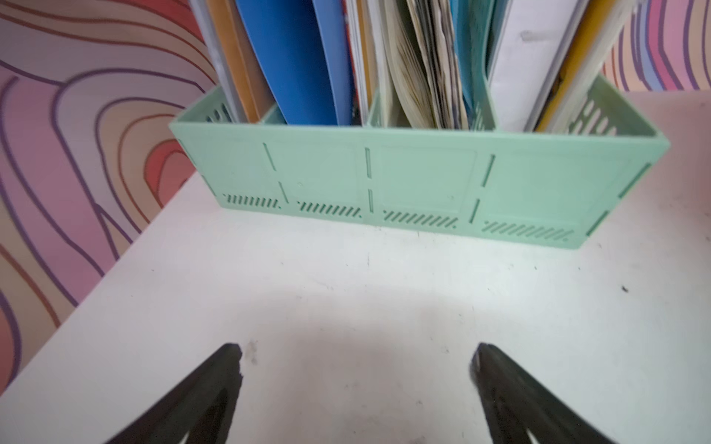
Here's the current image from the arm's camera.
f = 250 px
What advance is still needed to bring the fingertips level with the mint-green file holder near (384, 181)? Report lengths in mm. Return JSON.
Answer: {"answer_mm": 113}
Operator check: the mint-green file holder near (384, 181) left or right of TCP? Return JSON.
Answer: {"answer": "right"}
